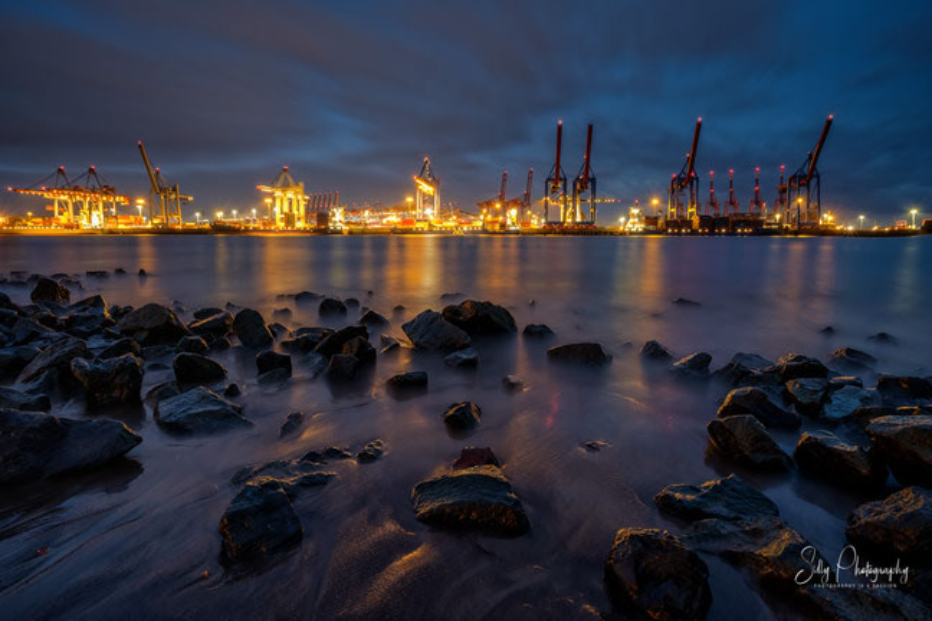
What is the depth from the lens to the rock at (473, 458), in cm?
274.0
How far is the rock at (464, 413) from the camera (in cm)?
338.3
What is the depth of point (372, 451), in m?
2.923
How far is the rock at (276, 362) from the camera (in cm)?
447.3
